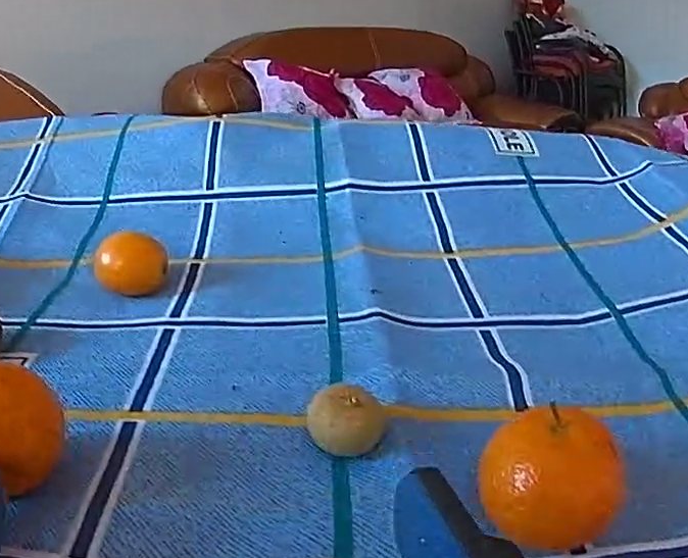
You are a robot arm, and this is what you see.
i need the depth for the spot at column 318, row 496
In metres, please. about 0.19 m
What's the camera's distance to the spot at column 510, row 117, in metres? about 3.21 m
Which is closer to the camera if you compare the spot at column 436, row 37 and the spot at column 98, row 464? the spot at column 98, row 464
